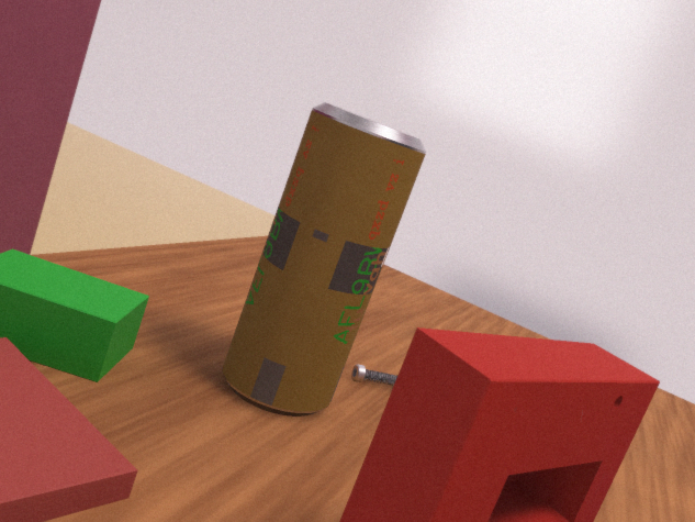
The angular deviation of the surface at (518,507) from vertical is 90 deg.
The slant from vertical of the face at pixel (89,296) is 90 deg.
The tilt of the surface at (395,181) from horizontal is 90 deg.
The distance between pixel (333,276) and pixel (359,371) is 3.8 inches.
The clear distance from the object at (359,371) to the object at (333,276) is 1.1 inches.
